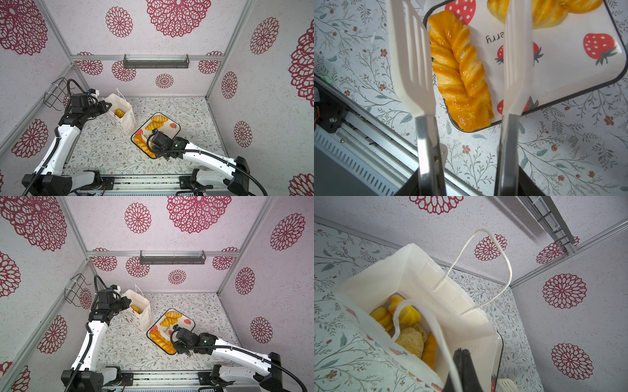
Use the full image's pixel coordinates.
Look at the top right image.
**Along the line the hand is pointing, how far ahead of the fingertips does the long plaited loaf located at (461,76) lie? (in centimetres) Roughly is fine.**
14

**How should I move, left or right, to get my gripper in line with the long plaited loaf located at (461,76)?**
left

